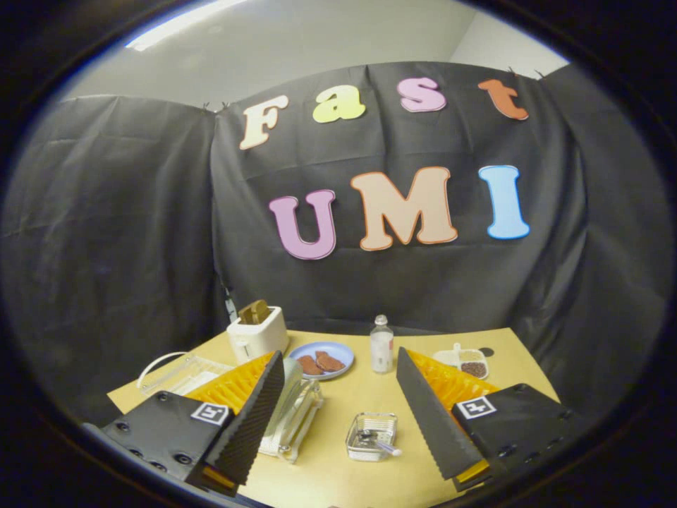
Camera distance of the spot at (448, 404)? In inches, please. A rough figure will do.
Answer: 3 in.
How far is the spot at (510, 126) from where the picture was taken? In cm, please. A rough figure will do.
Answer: 54 cm.
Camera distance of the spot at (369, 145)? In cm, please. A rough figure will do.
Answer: 75 cm.
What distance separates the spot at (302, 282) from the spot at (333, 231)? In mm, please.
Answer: 292 mm.
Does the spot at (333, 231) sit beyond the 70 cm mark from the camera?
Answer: Yes.
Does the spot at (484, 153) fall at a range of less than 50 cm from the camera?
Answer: No.
